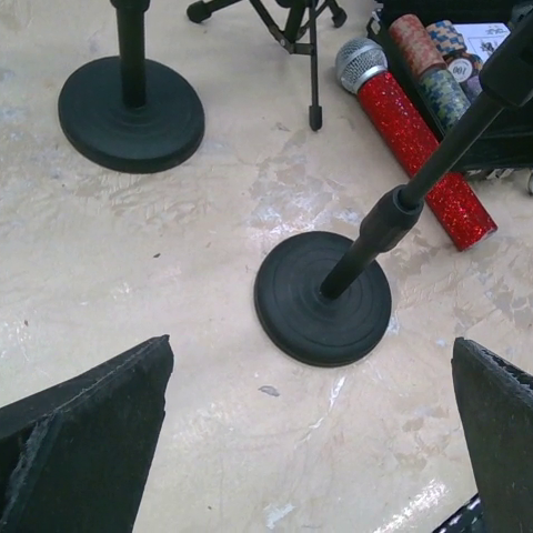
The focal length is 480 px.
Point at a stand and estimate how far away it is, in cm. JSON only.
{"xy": [131, 116], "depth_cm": 36.9}
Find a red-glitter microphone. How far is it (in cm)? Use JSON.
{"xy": [366, 80], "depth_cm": 44.9}
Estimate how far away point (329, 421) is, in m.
0.341
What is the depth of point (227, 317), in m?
0.348
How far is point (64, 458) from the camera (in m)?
0.088
